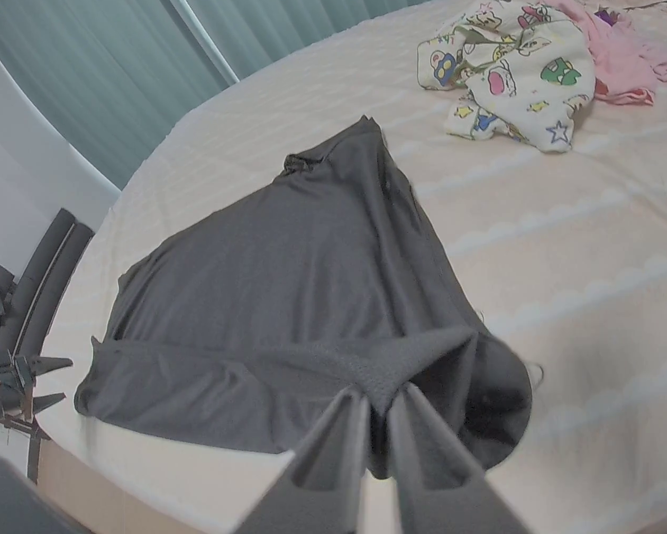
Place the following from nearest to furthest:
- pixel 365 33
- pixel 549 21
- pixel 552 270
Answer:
pixel 552 270 < pixel 549 21 < pixel 365 33

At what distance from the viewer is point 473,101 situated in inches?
11.18

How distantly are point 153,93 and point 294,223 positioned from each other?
193.7 centimetres

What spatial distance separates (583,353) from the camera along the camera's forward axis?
0.439 ft

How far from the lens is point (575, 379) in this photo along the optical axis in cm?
13.0

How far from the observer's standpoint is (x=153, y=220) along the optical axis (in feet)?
1.927

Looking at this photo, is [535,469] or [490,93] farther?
[490,93]

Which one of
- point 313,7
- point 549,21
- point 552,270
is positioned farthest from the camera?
point 313,7

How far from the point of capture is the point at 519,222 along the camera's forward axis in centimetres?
20.1

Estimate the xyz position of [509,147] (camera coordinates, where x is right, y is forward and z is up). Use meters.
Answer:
(0.184, 0.237, 0.126)

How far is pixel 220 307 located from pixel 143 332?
6.45 inches

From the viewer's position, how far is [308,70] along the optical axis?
708 millimetres

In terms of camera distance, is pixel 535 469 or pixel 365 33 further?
pixel 365 33

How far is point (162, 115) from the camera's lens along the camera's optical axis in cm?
158.7

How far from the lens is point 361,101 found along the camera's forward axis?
432 mm

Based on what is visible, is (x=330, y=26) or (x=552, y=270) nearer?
(x=552, y=270)

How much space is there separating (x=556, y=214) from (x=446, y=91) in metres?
0.276

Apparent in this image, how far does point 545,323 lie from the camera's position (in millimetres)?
158

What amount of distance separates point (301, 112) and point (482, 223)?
46.3 centimetres

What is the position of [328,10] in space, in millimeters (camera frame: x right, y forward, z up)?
(-72, 1069, 1311)

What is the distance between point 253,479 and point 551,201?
0.349 metres

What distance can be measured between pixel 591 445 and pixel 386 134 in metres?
0.387

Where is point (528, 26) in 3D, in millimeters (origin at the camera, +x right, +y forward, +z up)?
(241, 215, 306)
